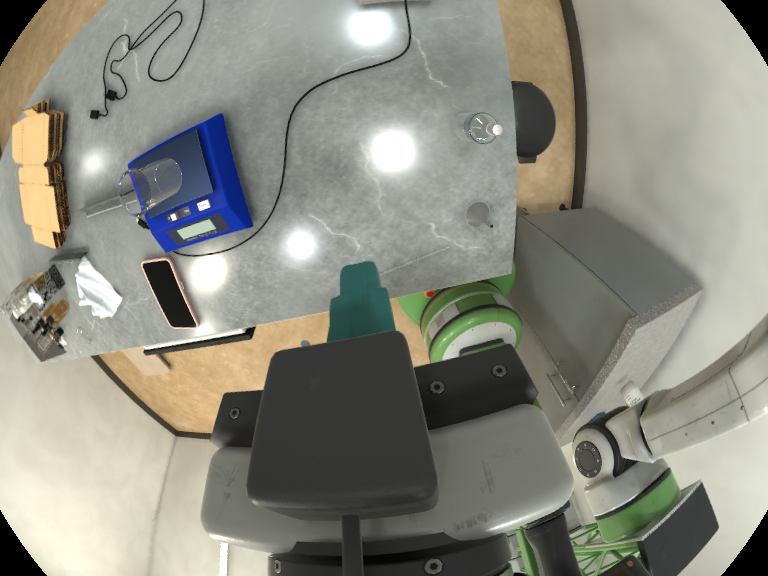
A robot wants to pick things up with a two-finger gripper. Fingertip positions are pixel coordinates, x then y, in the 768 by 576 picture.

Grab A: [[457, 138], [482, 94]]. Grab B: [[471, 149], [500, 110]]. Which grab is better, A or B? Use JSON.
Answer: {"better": "B", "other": "slips"}

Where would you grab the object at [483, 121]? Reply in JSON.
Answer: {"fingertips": [[481, 151], [483, 105]]}

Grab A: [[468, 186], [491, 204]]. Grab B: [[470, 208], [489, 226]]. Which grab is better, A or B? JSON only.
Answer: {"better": "B", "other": "misses"}

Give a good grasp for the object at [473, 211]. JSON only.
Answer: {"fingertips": [[478, 196], [482, 237]]}

